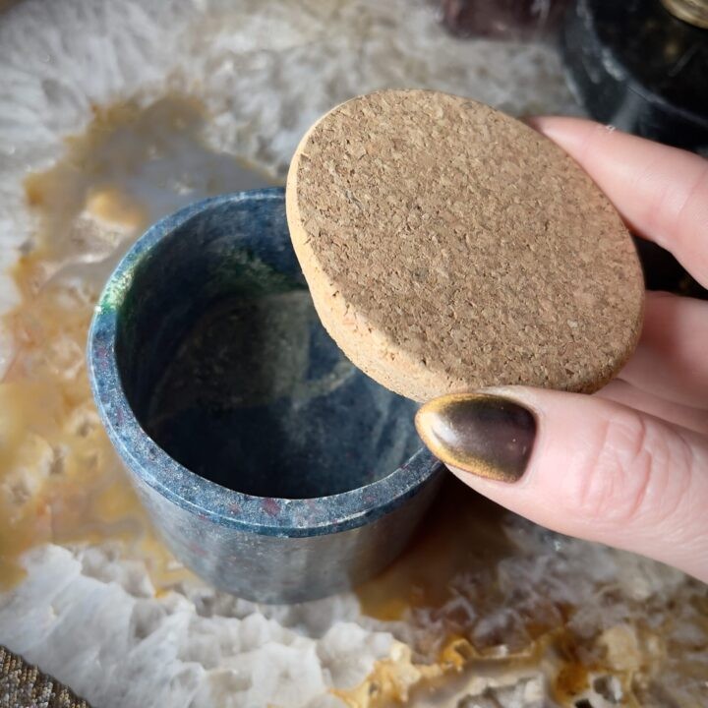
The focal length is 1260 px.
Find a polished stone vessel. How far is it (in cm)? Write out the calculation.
Pixel: (250, 410)
Edges: (152, 227), (347, 584)
Size in pixels = √((347 - 152)² + (584 - 227)²) = 407 px
Real size ≈ 7.1 cm
Distance = focal length × real size / size in pixels = 1260 × 7.1 / 407 = 22.0 cm
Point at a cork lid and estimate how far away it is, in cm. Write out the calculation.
Pixel: (460, 250)
Edges: (295, 155), (631, 350)
Size in pixels = √((631 - 295)² + (350 - 155)²) = 388 px
Real size ≈ 5.6 cm
Distance = focal length × real size / size in pixels = 1260 × 5.6 / 388 = 18.2 cm
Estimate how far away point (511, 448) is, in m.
0.166
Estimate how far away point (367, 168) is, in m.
0.183
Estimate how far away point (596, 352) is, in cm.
17.8
